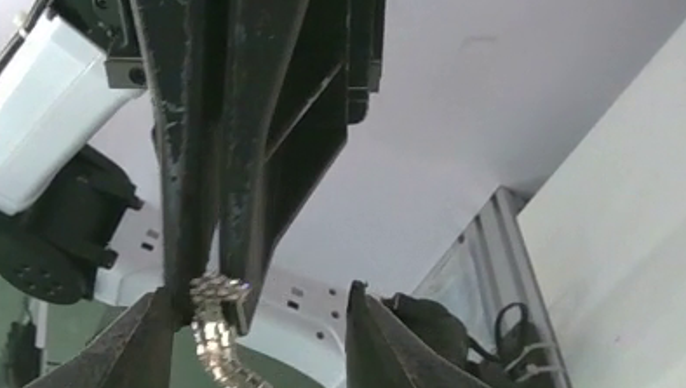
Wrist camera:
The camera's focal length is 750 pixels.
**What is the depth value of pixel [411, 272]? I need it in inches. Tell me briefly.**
The distance from the camera to pixel [411, 272] is 35.0 in.

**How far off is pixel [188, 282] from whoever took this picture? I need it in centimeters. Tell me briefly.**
Pixel [188, 282] appears at a camera distance of 15.0 cm.

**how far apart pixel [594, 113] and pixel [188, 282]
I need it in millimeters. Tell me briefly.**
Taking depth into account, pixel [594, 113] and pixel [188, 282] are 700 mm apart.

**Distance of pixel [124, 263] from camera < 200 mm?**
No

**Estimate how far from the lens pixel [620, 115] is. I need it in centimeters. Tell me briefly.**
In camera coordinates, pixel [620, 115] has a depth of 68.6 cm.

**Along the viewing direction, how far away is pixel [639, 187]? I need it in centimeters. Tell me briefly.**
In camera coordinates, pixel [639, 187] has a depth of 60.8 cm.

